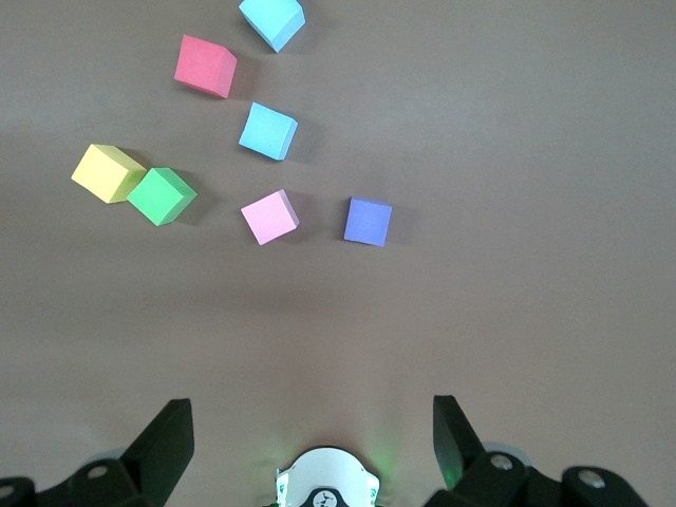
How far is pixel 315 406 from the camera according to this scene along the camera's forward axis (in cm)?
72.7

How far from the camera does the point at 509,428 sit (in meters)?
0.730

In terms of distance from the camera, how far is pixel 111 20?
1.954 ft

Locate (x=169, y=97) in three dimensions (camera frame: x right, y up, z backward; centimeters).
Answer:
(-26.0, 24.0, -61.8)

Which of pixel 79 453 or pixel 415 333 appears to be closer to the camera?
pixel 415 333

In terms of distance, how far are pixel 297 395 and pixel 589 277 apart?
0.534 m

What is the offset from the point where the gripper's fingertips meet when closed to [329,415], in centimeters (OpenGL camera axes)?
(-1.0, -22.8, -56.7)

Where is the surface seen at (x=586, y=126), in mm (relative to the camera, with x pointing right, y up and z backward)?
(376, 197, -618)

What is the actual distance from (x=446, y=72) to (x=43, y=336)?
796 mm

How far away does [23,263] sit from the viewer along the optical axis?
0.674 metres

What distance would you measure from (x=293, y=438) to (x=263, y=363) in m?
0.157

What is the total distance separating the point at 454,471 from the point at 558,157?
0.629 metres

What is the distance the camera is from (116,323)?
2.287ft

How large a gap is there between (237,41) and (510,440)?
2.660ft

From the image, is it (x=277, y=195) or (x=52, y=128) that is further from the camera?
(x=52, y=128)

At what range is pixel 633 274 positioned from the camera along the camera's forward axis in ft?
2.183

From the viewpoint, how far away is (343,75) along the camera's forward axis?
60.9 centimetres

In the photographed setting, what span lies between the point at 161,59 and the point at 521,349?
0.741 meters

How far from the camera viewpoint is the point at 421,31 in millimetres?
594

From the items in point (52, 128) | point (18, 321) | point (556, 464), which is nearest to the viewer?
point (52, 128)

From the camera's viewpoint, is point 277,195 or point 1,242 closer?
point 277,195

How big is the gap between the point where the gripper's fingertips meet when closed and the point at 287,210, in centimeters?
45.3

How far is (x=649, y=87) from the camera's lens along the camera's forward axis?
604mm

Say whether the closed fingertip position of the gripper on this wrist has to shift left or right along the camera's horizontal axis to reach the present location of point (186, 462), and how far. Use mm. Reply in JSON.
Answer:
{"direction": "left", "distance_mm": 44}

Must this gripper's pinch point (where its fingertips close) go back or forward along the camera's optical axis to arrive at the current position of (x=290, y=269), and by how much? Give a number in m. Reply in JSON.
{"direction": "forward", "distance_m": 0.510}

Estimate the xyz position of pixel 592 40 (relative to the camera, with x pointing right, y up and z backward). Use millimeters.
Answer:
(369, 314, -593)

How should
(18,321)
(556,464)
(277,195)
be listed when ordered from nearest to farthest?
(277,195) → (18,321) → (556,464)
